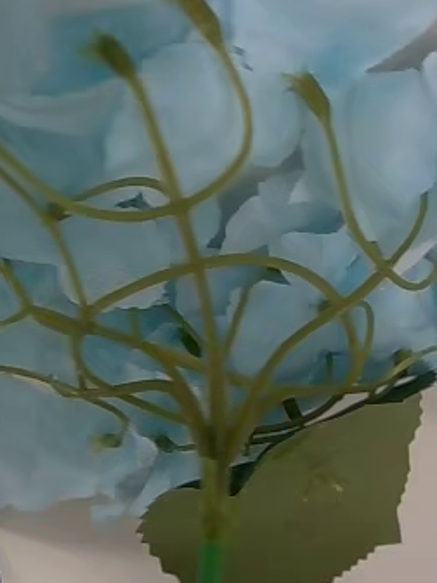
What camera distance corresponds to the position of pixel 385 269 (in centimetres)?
18.2

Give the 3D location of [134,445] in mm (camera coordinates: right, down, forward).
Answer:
(-24, 44, 194)

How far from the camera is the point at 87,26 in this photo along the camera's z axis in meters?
0.140

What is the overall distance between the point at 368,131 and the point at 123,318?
0.079 metres

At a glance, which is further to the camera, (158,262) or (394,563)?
(394,563)

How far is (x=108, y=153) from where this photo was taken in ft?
0.520

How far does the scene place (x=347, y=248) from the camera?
178mm

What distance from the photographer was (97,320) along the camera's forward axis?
0.596ft

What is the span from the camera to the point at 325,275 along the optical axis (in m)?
0.182

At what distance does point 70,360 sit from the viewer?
0.185m

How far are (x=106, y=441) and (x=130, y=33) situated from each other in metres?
0.109

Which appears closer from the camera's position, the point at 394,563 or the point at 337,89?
the point at 337,89

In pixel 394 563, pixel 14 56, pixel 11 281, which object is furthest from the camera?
pixel 394 563

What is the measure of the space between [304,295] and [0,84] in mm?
91

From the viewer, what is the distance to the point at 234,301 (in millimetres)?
184

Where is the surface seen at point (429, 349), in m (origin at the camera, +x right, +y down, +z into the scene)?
(0.061, 0.017, 0.198)

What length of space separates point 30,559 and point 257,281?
0.201 meters

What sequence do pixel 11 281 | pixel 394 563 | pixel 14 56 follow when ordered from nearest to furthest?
pixel 14 56, pixel 11 281, pixel 394 563

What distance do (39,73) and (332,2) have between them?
0.203ft

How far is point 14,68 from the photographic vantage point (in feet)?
0.466

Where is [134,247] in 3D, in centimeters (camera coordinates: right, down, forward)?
(-2.1, -1.1, 17.4)

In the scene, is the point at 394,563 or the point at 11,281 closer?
the point at 11,281

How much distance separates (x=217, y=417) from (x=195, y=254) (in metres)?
0.047
